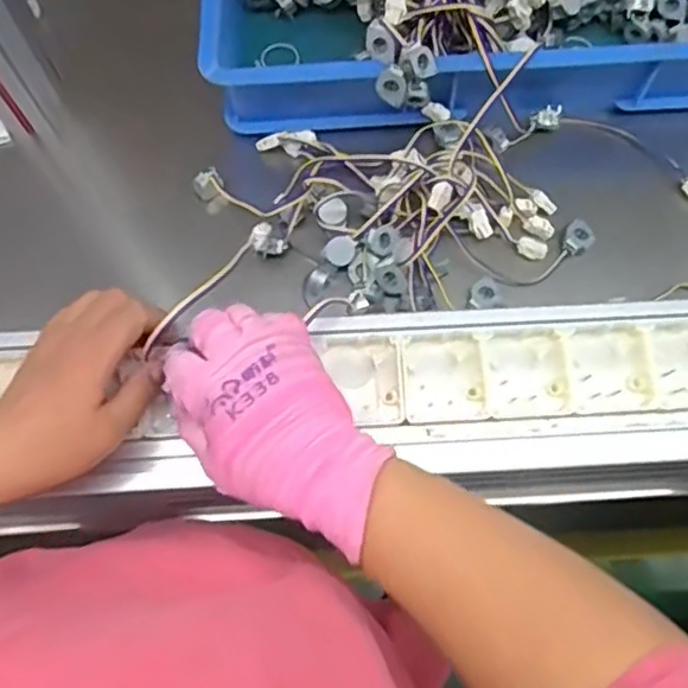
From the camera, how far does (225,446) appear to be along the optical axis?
358 millimetres

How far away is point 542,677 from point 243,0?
62.6 centimetres

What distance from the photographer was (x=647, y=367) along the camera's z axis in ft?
1.418

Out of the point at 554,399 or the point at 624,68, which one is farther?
the point at 624,68

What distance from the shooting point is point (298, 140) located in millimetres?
633

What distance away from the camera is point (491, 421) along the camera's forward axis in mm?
430

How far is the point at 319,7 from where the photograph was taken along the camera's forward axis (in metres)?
0.678

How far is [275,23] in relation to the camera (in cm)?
69.1

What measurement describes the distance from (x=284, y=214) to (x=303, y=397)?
27.8 centimetres

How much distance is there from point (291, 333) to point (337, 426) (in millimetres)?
56

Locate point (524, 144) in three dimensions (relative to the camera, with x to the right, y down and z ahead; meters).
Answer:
(0.182, -0.201, 0.685)

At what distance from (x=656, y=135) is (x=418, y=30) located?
267mm

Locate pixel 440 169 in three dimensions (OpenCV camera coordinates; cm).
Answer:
(8.1, -14.6, 57.4)

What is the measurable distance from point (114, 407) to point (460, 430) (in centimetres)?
19.7

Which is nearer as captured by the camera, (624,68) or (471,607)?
(471,607)

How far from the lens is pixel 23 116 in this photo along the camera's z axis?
650 millimetres

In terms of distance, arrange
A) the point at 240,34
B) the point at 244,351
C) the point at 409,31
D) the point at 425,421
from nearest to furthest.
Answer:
1. the point at 244,351
2. the point at 425,421
3. the point at 409,31
4. the point at 240,34

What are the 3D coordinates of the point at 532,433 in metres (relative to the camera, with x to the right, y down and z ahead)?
(0.113, 0.052, 0.429)

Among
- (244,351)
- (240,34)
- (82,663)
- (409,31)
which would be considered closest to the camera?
(82,663)

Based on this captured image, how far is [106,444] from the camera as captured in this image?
0.390 metres

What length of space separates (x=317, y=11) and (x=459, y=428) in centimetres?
47.1

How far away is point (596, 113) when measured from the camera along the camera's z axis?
0.643 metres

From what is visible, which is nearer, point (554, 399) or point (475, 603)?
point (475, 603)
